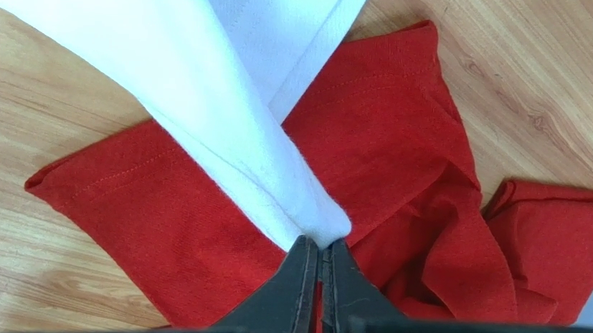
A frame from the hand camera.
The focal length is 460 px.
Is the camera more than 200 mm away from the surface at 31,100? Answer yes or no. no
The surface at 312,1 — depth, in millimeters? about 164 mm
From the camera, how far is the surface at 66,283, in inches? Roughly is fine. about 8 in
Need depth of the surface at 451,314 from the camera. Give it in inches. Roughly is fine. about 8 in
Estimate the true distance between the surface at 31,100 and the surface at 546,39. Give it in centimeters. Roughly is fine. about 20 cm
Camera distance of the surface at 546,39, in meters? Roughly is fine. about 0.19 m
